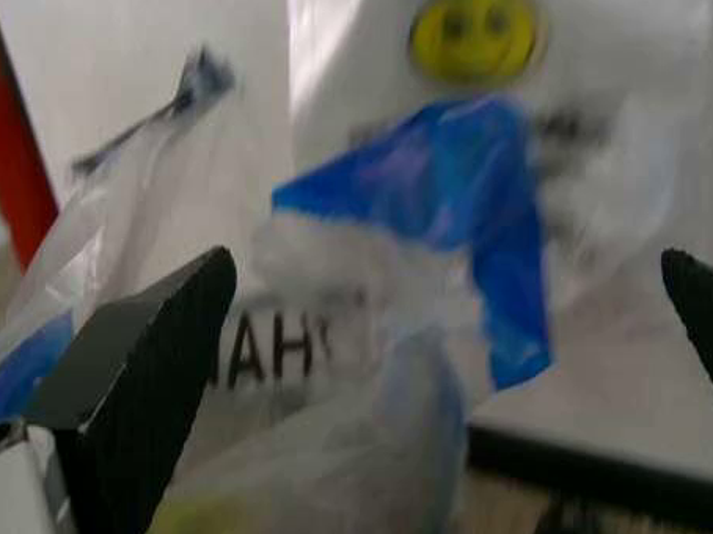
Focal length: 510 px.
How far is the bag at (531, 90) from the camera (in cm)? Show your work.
Physical size ≈ 29.8 cm
Edge pixels: (291, 90), (701, 90)
Apparent size = 701 − 291 = 410 px
Depth = focal length × physical size / apparent size = 510 × 29.8 / 410 = 37.1 cm
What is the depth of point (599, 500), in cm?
50.8
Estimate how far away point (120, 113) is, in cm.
71.5
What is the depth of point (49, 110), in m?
0.794
